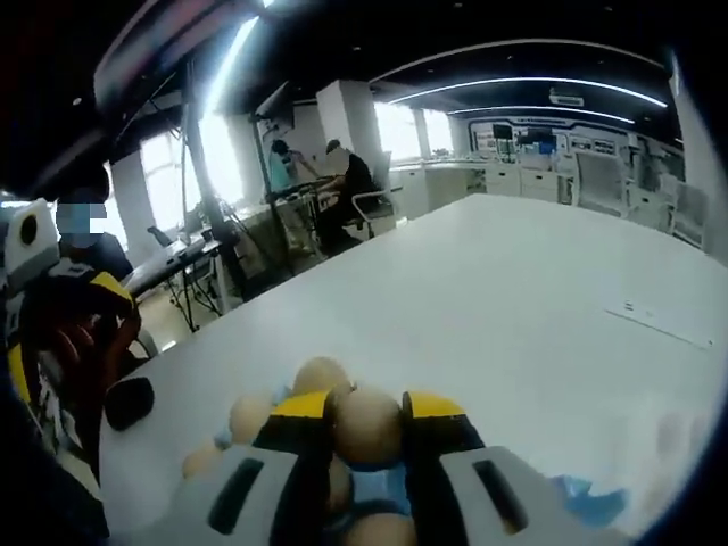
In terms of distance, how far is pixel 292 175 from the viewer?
1429mm

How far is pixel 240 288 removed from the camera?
528 millimetres

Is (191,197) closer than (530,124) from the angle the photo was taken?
Yes

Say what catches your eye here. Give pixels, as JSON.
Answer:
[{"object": "blue tray", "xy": [592, 501]}]

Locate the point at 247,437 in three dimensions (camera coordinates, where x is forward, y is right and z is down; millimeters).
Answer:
(104, -69, 90)

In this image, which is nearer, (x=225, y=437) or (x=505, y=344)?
(x=225, y=437)

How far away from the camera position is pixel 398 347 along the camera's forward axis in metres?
0.217

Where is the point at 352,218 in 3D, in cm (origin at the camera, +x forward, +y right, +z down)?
(183.2, -12.0, -48.7)

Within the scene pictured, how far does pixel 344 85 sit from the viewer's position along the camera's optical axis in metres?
3.050

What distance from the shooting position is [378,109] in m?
4.142

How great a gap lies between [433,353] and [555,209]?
653 millimetres

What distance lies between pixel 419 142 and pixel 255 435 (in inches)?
232.37

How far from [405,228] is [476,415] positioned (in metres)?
0.462

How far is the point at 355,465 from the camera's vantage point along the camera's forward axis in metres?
0.090

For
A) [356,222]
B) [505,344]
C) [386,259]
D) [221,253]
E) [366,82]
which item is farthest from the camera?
[366,82]

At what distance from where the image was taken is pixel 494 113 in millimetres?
4410

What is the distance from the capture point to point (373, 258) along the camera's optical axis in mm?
413

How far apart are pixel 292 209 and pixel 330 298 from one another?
66.73 inches
